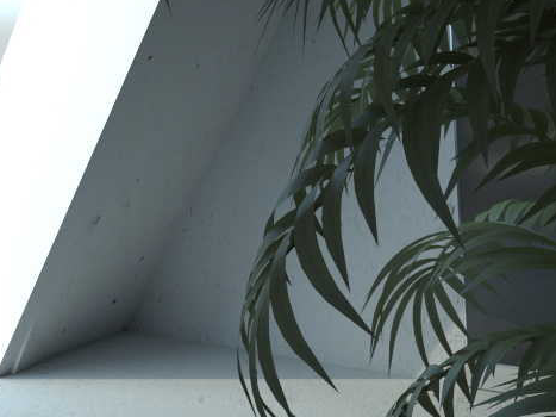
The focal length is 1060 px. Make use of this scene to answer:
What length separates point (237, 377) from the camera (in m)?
2.42

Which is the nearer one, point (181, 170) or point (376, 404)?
point (376, 404)

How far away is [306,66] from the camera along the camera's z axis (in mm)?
2362

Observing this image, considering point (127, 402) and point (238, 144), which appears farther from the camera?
point (238, 144)

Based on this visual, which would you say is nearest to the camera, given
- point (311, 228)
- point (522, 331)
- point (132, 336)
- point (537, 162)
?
point (311, 228)

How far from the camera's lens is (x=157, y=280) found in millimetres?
2767

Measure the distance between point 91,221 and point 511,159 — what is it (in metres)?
1.71

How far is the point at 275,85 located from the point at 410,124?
1816 millimetres

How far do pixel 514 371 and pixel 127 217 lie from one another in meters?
0.94

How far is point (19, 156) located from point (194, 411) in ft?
2.22

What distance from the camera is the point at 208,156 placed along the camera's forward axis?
8.40ft

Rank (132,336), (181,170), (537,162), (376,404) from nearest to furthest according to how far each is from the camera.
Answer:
(537,162) → (376,404) → (181,170) → (132,336)

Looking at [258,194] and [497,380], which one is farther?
[258,194]

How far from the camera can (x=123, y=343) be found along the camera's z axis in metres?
2.74

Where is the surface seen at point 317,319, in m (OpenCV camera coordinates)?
(0.09, 0.26, 2.47)

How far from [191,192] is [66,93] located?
0.51 metres

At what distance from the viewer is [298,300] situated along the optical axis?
2496 mm

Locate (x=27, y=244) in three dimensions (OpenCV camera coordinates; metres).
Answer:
(-0.56, 0.08, 2.37)

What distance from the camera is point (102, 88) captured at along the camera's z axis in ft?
7.02

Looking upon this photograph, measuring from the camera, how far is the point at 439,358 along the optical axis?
7.51 ft

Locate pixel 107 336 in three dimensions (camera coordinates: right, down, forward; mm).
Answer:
(-450, 337, 2819)

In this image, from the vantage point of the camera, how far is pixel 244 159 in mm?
2519

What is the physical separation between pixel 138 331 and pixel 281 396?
227cm
